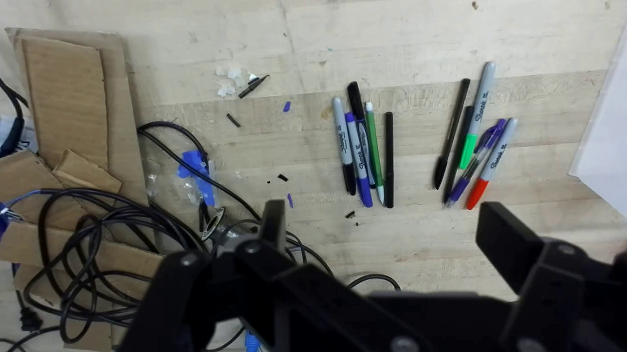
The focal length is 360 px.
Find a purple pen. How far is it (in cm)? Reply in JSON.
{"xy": [491, 136], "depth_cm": 45.0}
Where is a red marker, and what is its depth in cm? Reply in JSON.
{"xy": [484, 179], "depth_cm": 47.5}
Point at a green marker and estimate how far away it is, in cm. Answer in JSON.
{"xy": [371, 126], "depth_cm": 43.5}
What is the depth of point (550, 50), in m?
0.403
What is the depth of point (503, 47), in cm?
40.0
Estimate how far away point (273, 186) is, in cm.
48.2
